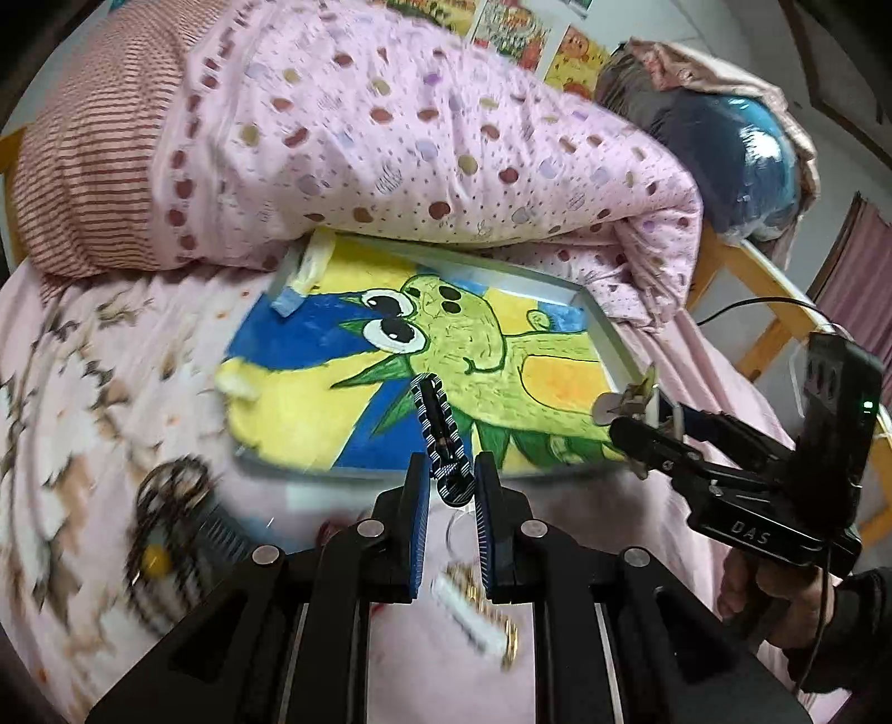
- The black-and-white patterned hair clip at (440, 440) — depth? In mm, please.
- approximately 127 mm
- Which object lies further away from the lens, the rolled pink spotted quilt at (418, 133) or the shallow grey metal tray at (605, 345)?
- the shallow grey metal tray
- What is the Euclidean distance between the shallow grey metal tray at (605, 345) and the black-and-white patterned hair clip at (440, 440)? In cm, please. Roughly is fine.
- approximately 31 cm
